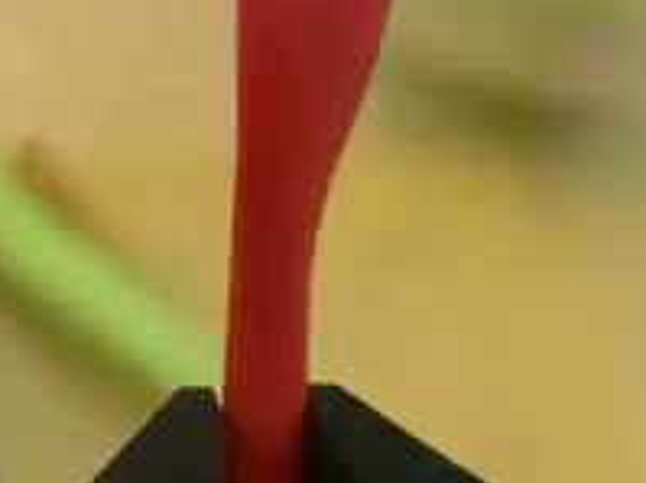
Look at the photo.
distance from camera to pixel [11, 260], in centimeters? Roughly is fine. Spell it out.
Twenty centimetres

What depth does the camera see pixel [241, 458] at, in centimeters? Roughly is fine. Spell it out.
Nine centimetres

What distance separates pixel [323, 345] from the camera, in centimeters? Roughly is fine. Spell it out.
Twenty-two centimetres

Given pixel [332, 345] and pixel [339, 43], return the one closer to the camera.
Pixel [339, 43]

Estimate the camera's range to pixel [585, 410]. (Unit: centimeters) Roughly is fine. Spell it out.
Twenty-three centimetres

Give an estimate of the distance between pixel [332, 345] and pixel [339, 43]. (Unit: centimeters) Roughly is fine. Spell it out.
Fourteen centimetres

